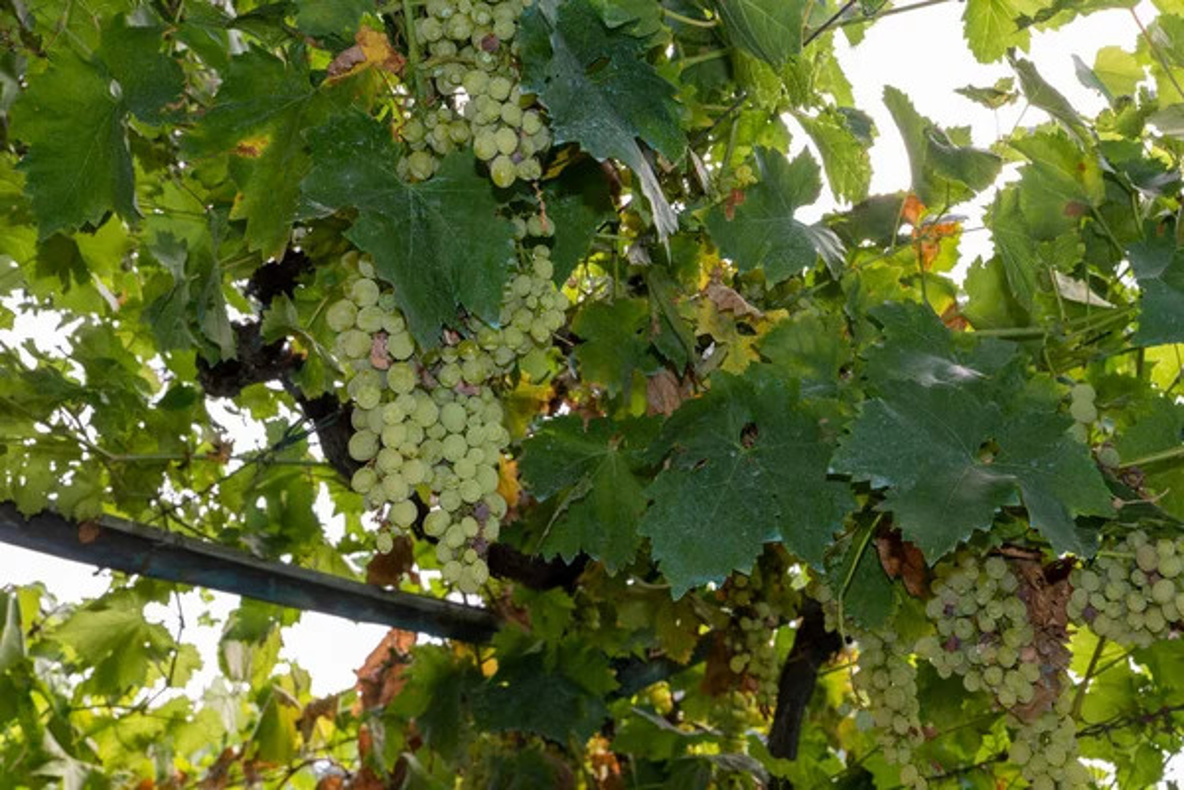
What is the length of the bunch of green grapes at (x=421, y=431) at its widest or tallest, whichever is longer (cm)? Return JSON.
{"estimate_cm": 21.8}
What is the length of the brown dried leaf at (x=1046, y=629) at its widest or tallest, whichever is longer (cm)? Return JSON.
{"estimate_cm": 11.6}
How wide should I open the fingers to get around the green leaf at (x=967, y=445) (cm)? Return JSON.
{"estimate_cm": 17.5}
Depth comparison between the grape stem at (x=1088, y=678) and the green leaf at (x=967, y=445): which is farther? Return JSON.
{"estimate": "grape stem"}
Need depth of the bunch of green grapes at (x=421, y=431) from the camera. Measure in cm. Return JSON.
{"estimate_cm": 121.4}
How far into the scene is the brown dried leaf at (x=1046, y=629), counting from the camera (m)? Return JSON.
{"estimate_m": 1.495}
